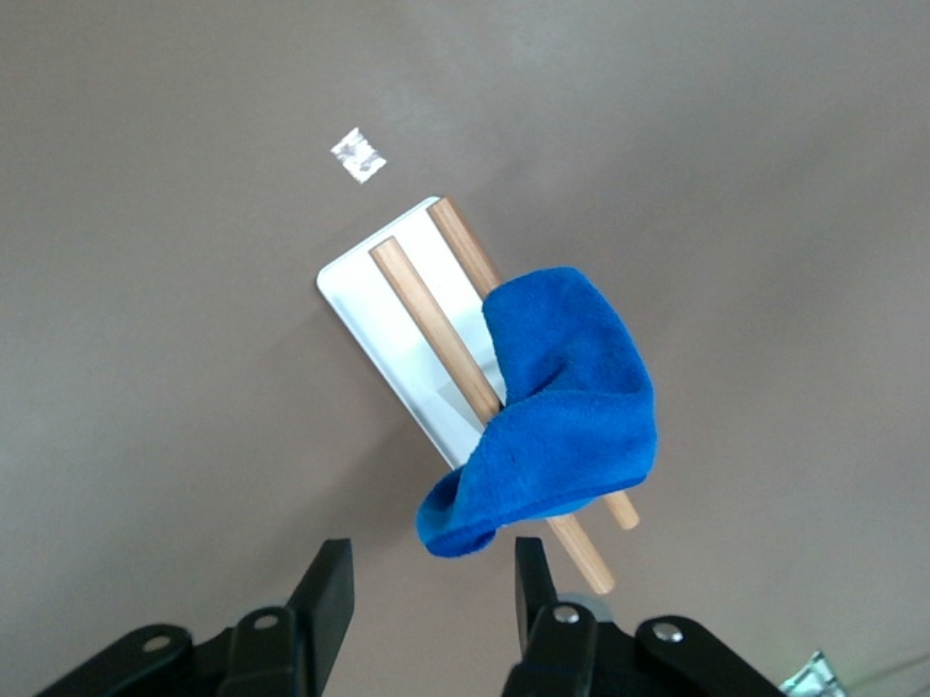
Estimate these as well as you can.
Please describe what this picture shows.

A blue cloth is draped over two wooden rods and a white rectangular object on a plain greyish-brown surface, with black gripper fingers at the bottom edge and small shiny pieces nearby.

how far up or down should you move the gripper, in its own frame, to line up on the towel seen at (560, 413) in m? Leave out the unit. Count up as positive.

0.028

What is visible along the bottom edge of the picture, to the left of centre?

It is a black finger of the gripper.

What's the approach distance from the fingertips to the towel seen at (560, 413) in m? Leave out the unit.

0.090

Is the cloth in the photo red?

No, it is blue.

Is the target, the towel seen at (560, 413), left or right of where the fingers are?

right

